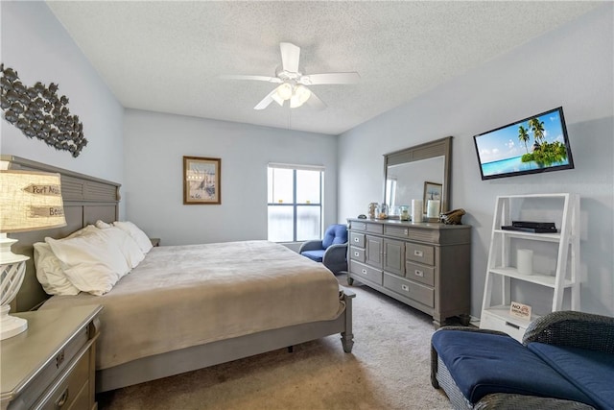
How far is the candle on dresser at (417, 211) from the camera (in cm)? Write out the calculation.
Edge pixels: (417, 199), (417, 223)
True span ≈ 29.5 cm
Span in the image = 223 − 199 = 24 px
Focal length ≈ 250 px
Depth = focal length × true span ÷ span in the image = 250 × 29.5 ÷ 24 = 307.3 cm
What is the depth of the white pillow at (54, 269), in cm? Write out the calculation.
Edge pixels: (34, 243), (68, 295)
True span ≈ 39.2 cm
Span in the image = √((68 − 34)² + (295 − 243)²) = 62 px
Depth = focal length × true span ÷ span in the image = 250 × 39.2 ÷ 62 = 158.1 cm
